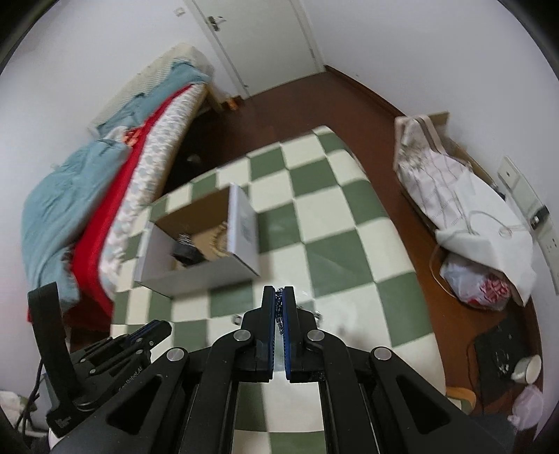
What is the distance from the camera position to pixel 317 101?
1.410 metres

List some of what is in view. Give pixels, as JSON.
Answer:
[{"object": "silver chain", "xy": [278, 307]}]

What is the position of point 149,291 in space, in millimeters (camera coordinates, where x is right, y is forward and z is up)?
(-250, 358, -105)

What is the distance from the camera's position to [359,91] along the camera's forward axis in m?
1.322

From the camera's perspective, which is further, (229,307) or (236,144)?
(236,144)

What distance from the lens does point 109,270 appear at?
44.4cm

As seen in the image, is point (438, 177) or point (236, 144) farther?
point (236, 144)

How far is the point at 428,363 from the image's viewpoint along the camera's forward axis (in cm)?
15.9

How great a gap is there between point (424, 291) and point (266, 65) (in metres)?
2.271

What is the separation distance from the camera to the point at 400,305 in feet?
0.675

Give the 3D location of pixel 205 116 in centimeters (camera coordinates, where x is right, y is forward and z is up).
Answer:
(-80.7, 204.5, 135.0)

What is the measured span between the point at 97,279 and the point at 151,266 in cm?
31.4

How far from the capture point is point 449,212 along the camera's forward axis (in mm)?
462

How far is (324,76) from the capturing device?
169.7 cm

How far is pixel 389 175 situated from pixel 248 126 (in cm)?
115.6

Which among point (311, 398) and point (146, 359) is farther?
point (311, 398)

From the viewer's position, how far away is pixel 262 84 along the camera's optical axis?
183.8 centimetres

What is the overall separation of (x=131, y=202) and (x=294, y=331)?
2.410 feet
